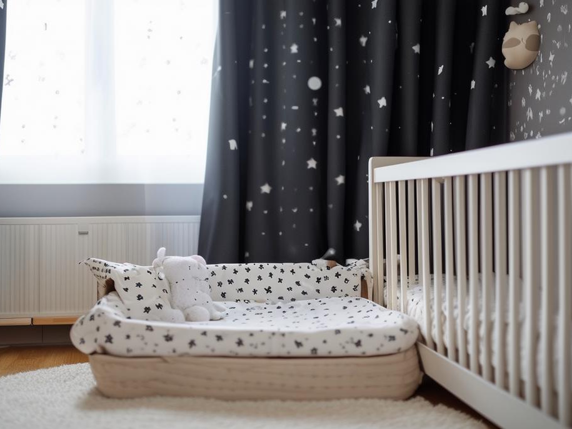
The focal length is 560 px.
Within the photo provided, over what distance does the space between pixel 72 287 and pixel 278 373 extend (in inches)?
48.0

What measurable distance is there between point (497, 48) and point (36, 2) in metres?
2.04

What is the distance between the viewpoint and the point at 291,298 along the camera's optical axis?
2218mm

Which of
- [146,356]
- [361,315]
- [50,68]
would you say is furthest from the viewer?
[50,68]

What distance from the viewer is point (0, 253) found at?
92.2 inches

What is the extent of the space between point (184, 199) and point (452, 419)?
1530 millimetres

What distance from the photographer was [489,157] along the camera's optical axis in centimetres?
134

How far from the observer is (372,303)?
80.9 inches

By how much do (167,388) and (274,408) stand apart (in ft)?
1.04

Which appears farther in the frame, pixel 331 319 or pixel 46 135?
pixel 46 135

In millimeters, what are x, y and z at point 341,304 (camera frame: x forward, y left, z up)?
(2066, -203, -333)

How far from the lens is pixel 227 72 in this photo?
2434 mm

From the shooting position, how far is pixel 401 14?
8.16ft

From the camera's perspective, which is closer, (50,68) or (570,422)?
(570,422)

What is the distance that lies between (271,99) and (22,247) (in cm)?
128

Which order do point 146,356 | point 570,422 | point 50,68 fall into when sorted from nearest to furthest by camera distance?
point 570,422
point 146,356
point 50,68

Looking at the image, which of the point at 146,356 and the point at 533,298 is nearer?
the point at 533,298

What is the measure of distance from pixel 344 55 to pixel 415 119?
42 cm

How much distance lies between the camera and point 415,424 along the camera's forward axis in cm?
149

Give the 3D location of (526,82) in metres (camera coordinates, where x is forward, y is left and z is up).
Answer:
(2.33, -0.98, 0.54)

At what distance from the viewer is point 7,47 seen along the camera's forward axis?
240 cm

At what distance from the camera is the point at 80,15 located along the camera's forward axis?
8.13 feet

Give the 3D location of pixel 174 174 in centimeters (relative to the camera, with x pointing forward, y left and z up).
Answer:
(258, 52, 19)
